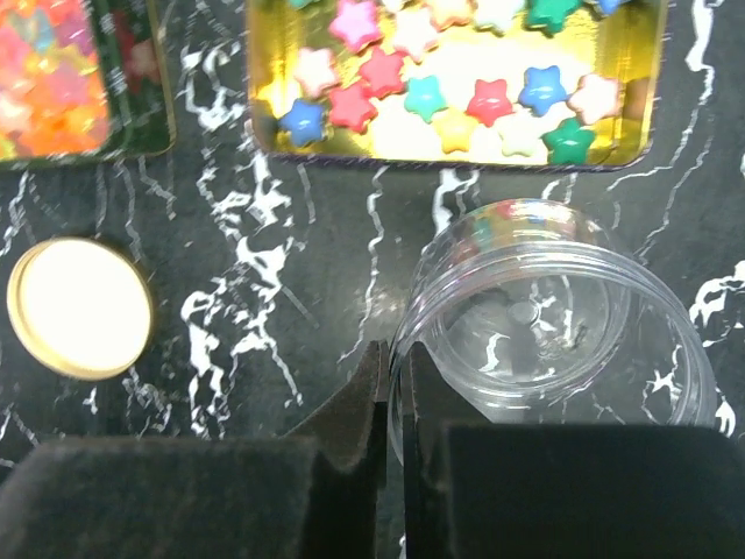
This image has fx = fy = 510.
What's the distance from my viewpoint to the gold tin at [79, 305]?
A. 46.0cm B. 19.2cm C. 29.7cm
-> C. 29.7cm
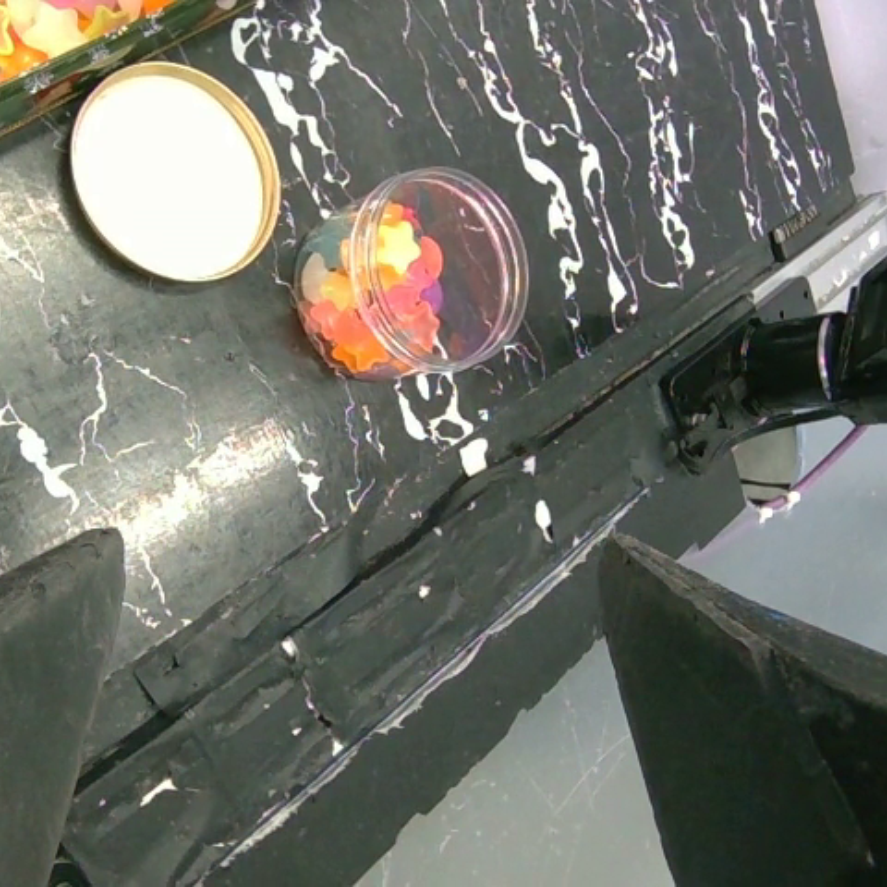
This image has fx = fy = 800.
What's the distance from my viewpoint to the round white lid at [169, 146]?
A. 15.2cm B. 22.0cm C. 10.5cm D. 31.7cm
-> D. 31.7cm
